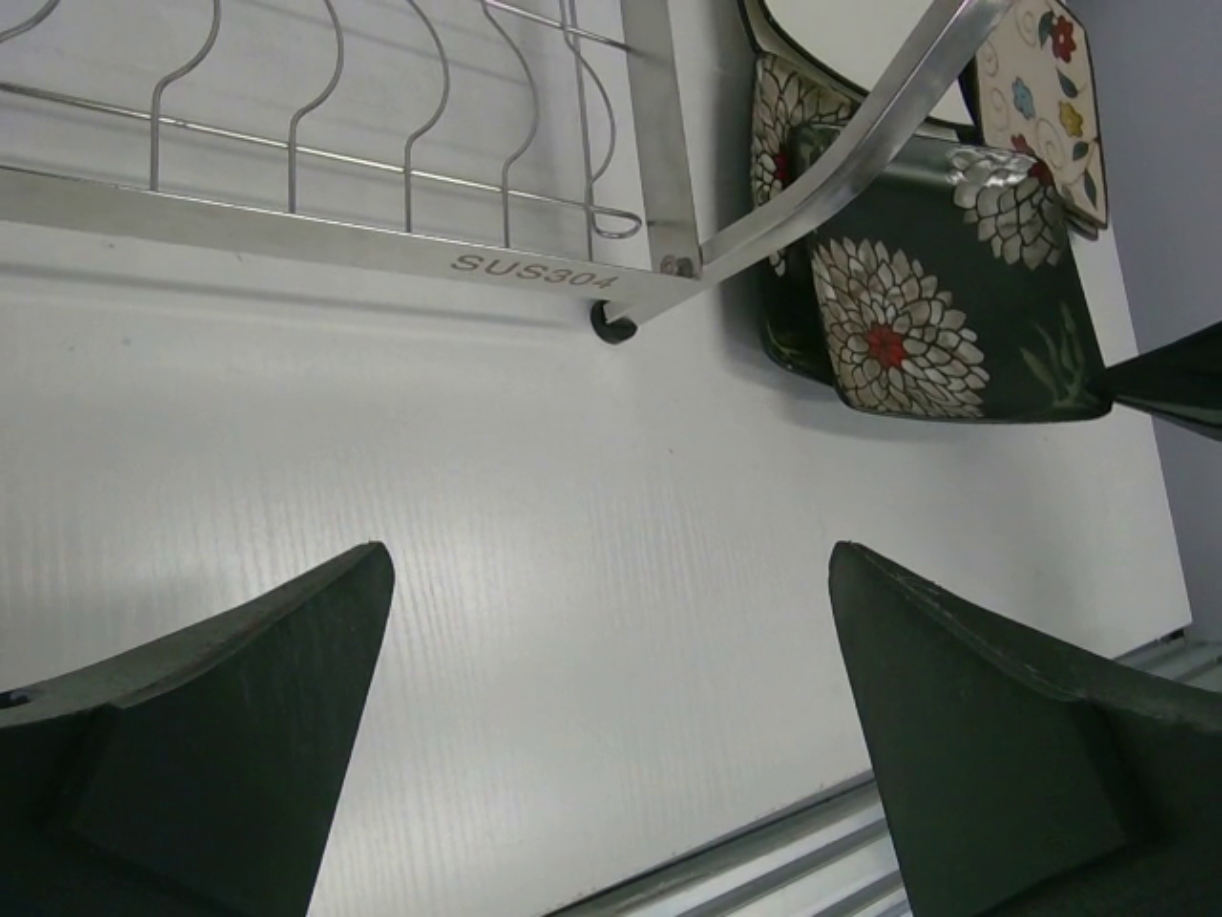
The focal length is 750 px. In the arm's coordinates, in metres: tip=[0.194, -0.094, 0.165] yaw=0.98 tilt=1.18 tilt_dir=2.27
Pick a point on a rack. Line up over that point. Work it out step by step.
Rack: at (134, 205)
Where the gripper would land: (373, 588)
Offset right in the picture ≈ -0.089 m
Offset up in the picture ≈ 0.097 m
Picture right, in the arm's axes = (cos(yaw), sin(yaw)) = (cos(0.98), sin(0.98)) = (0.557, 0.830)
Picture up, in the arm's axes = (-sin(yaw), cos(yaw)) = (-0.830, 0.557)
Move = offset right × picture right + offset up × picture up = -0.089 × (0.557, 0.830) + 0.097 × (-0.830, 0.557) = (-0.130, -0.020) m
Target = tip + move = (0.194, -0.094) + (-0.130, -0.020) = (0.064, -0.114) m
Length of the move = √((-0.130)² + (-0.020)²) = 0.132 m
Already lined up (within 0.02 m)? 0.132 ≥ 0.02, so no
